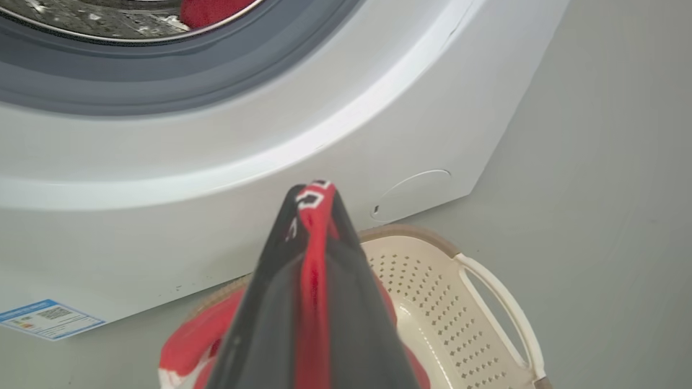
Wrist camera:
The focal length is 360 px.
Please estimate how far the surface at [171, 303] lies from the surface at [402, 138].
Best guess: 0.386 metres.

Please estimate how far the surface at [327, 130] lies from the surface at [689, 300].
Best guess: 0.521 metres.

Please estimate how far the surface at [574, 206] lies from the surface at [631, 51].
Best guess: 0.458 metres.

